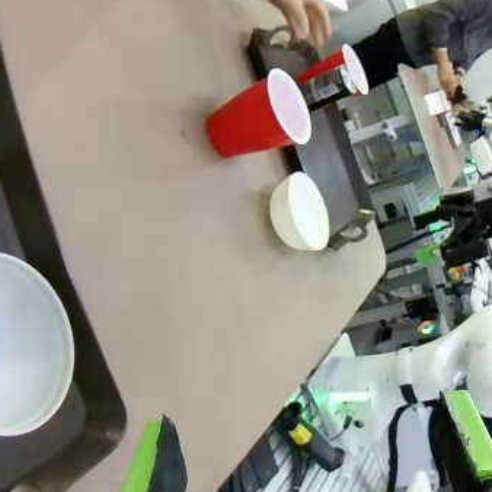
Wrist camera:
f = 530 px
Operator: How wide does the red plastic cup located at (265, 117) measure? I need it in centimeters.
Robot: 8.2 cm
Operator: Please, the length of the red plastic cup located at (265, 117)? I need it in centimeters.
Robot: I'd guess 12.7 cm.
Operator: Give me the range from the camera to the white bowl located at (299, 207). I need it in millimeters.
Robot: Roughly 760 mm from the viewpoint.
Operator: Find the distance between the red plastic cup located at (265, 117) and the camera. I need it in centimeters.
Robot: Around 61.6 cm.
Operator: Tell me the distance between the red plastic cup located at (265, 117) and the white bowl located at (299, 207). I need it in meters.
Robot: They're about 0.183 m apart.
